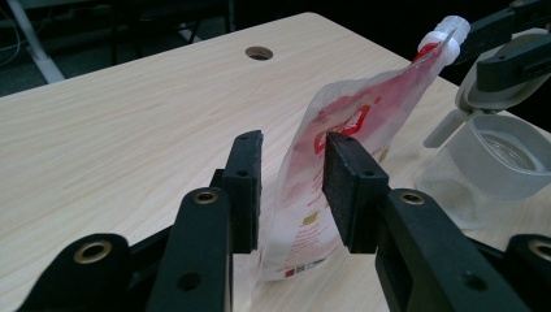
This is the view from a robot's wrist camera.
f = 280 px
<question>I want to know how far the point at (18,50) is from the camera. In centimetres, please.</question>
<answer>135.6 cm.</answer>
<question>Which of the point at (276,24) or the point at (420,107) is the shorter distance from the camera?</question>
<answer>The point at (420,107).</answer>
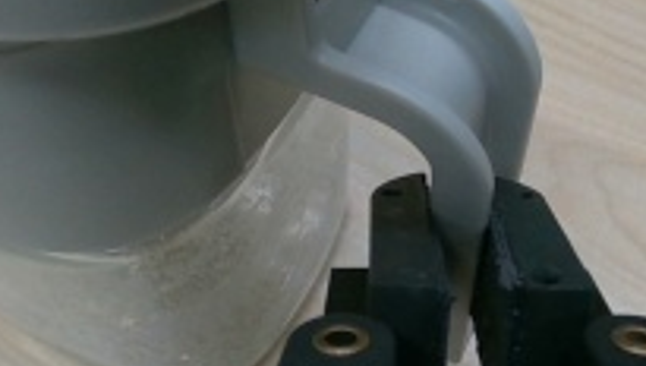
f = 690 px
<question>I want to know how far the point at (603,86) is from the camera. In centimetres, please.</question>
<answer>19.3 cm.</answer>
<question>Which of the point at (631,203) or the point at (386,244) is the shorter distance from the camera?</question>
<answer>The point at (386,244).</answer>
